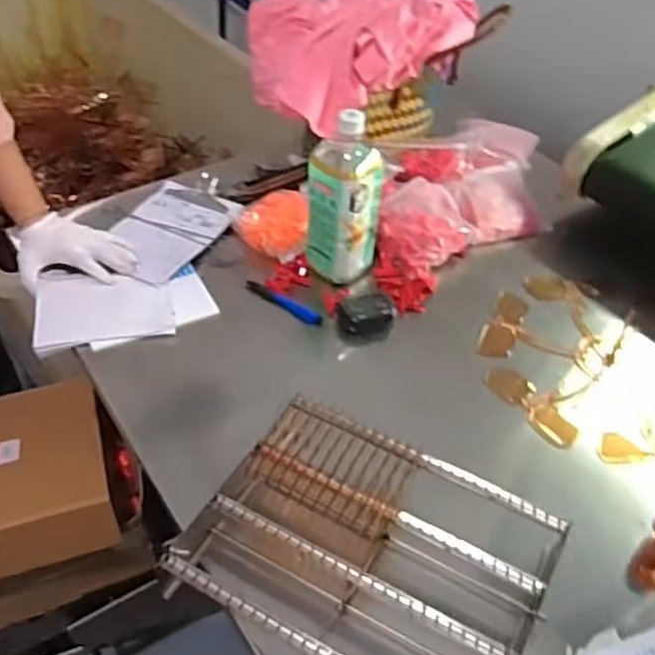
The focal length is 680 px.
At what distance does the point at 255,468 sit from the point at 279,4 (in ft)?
2.323

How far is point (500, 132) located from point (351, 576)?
2.760ft

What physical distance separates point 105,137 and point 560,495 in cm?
128.3

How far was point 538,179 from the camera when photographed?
48.20 inches

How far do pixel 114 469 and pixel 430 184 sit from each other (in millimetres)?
642

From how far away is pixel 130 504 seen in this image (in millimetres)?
980

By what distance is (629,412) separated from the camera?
843 millimetres

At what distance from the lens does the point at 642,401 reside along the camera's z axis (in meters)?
0.837

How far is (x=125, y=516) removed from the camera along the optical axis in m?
0.966

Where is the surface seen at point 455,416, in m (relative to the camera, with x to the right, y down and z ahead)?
(0.149, 0.109, 0.803)

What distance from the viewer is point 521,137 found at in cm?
119.7

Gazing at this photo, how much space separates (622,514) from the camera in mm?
724

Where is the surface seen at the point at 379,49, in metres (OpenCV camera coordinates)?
(0.063, -0.350, 0.937)

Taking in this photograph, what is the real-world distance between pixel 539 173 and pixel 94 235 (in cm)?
74.3

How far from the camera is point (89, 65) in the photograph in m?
2.212

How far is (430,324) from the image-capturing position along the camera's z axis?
0.888m

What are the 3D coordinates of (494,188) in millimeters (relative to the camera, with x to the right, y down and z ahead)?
(249, -201, 1081)

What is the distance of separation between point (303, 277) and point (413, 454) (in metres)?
0.383
